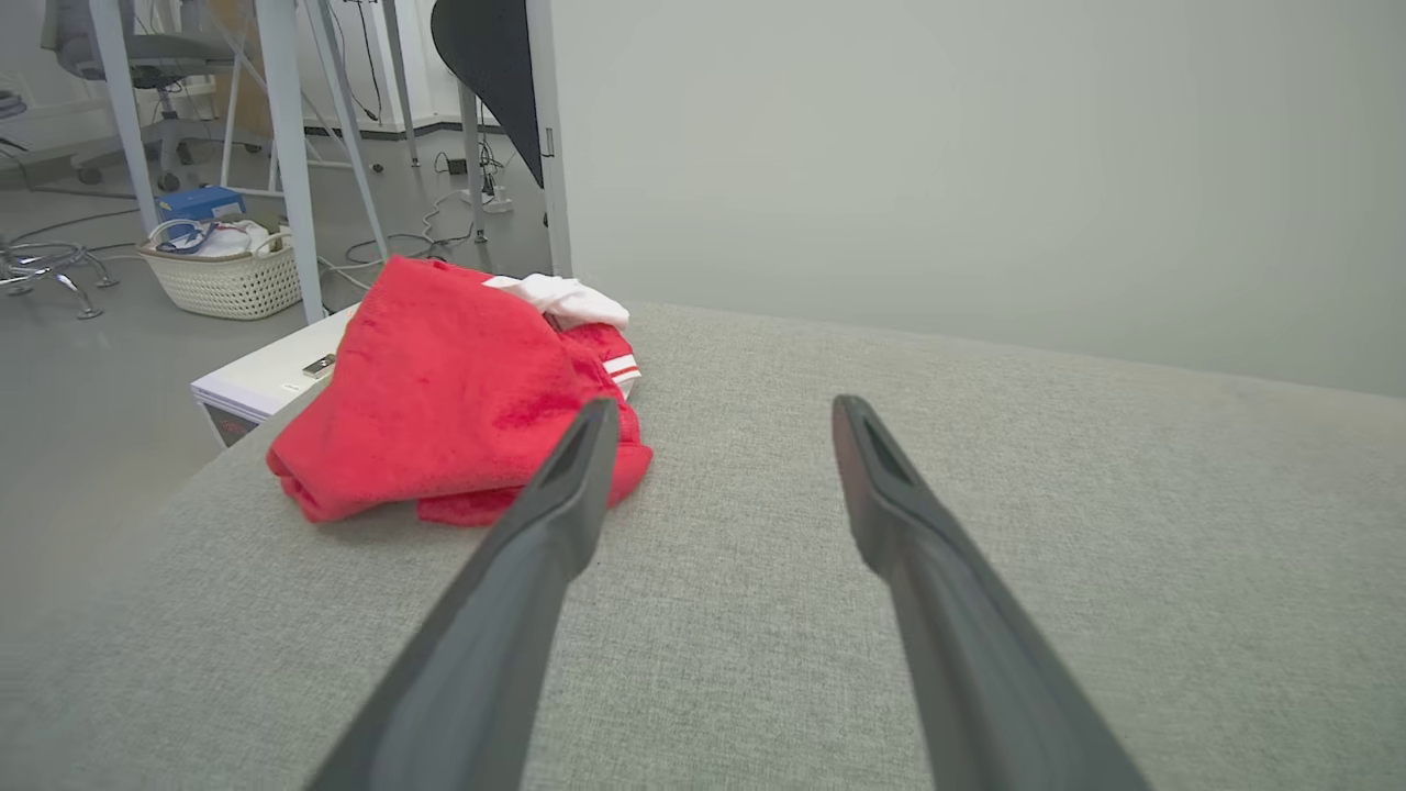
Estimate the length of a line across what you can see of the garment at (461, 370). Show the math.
True size: about 13.6 cm
Edge pixels: (457, 524), (465, 269)
Size in pixels = sqrt((465 - 457)^2 + (524 - 269)^2) = 255 px
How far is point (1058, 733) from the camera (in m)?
0.050
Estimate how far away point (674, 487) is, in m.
0.280
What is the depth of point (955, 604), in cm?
6.3
